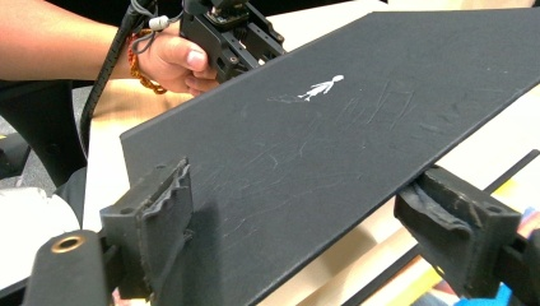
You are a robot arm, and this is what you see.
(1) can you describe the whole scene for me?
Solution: a flat, dark rectangular panel with scuffs and a small white figure-shaped mark is held at a tilt over a light wooden surface, with black gripper fingers at its edges. at the top left, someone's hand with a beaded bracelet is holding another black device. there are some colorful items partly visible at the lower right and a white object at the left edge.
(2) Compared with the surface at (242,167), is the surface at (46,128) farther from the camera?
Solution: yes
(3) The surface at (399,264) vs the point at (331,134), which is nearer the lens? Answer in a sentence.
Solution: The point at (331,134) is closest.
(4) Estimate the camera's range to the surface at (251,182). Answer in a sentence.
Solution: The camera is 113 mm from the surface at (251,182).
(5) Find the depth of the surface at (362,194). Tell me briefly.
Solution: 87 mm from the camera.
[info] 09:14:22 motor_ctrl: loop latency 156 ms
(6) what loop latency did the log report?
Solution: the log reported a loop latency of 156 ms.
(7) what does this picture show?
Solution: a black gripper around a scuffed dark panel with a small white figure mark on it, while a person's hand holds a black device behind it.
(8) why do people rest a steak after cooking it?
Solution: resting lets the juices settle so less runs out when you cut it.
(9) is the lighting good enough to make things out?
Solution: yes, it's bright and most things are clear, though some of the pale areas look washed out.
